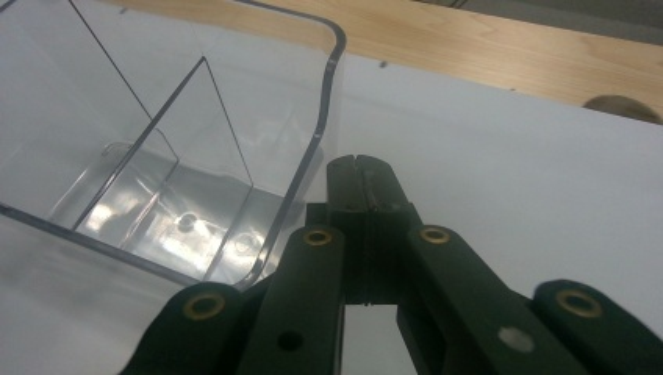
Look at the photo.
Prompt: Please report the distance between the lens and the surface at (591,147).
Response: 178 millimetres

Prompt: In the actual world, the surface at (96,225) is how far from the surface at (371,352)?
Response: 141 millimetres

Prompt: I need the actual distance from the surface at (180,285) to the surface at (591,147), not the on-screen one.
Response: 216 millimetres

